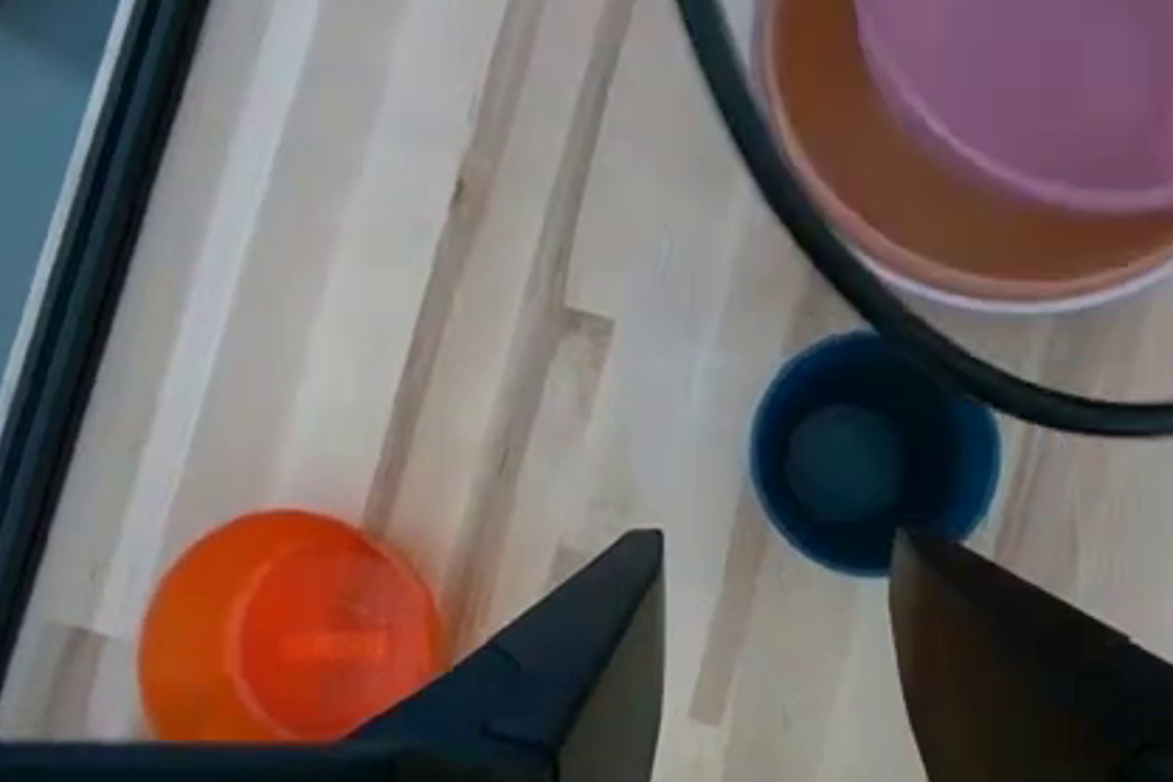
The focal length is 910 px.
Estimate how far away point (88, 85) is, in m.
1.31
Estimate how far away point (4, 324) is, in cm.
129.3
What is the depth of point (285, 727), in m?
0.40
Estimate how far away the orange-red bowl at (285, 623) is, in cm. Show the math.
Real size ≈ 12.0 cm
Edge pixels: (142, 624), (443, 624)
Size in the image = 443 − 142 = 301 px
Distance = focal length × real size / size in the image = 910 × 12.0 / 301 = 36.3 cm
